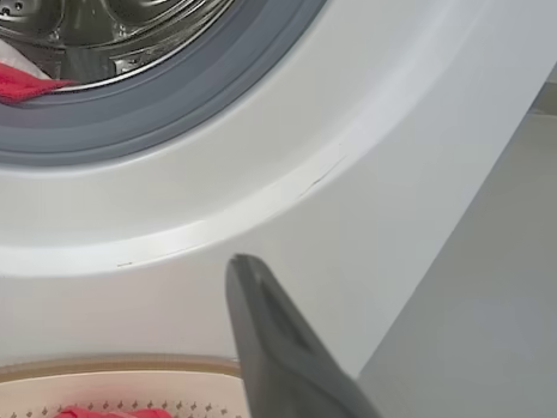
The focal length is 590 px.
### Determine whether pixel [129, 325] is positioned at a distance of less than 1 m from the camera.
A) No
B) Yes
B

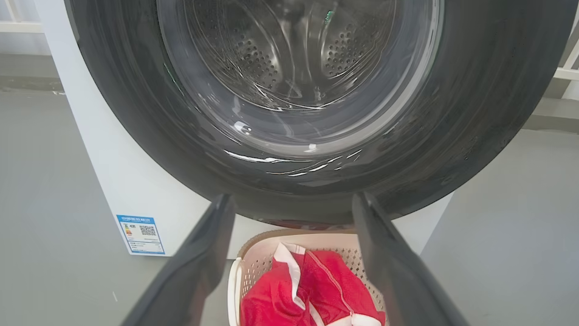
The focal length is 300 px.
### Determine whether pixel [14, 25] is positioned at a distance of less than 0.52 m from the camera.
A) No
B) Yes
A

